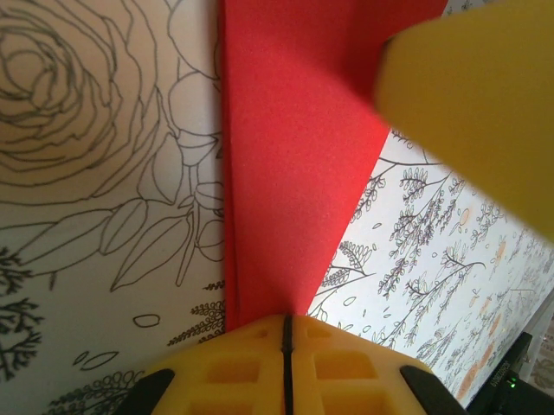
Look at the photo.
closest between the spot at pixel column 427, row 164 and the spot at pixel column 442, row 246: the spot at pixel column 427, row 164
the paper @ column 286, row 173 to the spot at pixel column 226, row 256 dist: 22mm
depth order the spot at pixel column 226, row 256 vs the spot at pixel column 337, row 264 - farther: the spot at pixel column 337, row 264
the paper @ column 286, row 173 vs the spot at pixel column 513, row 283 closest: the paper @ column 286, row 173
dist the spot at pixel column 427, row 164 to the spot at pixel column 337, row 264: 52mm
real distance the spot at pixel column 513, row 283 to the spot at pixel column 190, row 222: 329mm
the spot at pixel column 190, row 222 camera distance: 66mm
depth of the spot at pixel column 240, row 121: 64mm
